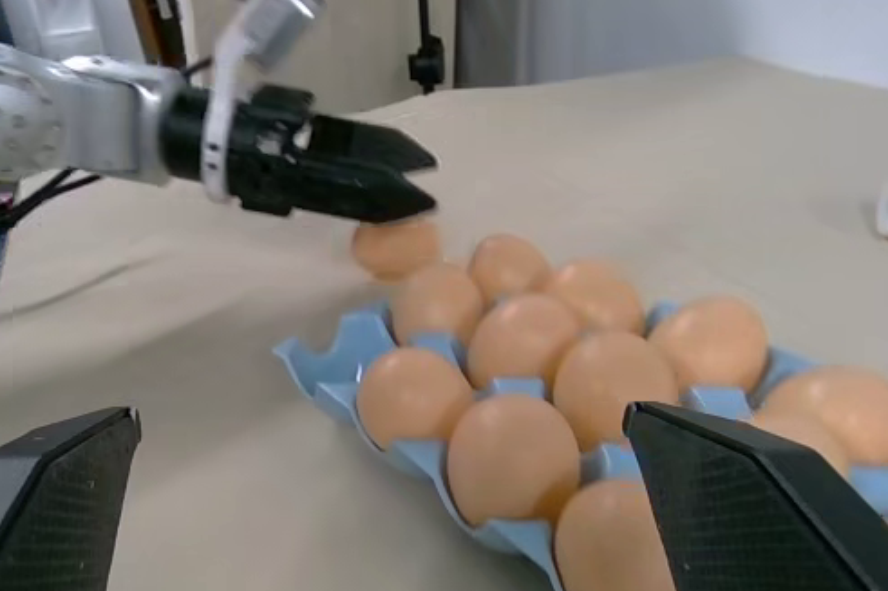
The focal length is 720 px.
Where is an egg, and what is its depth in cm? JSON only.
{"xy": [398, 246], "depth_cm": 37.4}
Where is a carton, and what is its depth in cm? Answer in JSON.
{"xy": [324, 362], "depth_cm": 29.7}
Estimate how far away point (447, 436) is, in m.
0.249
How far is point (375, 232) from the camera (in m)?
0.370
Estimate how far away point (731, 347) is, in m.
0.258
